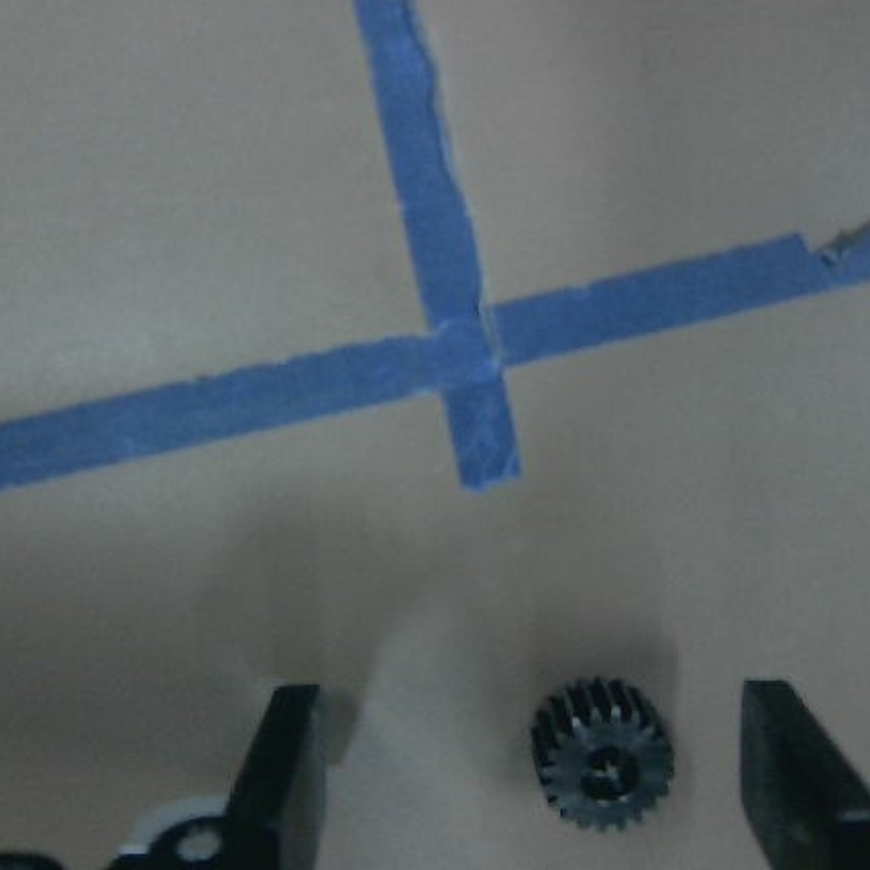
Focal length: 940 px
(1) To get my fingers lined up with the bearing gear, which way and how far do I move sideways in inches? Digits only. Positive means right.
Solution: 0.4
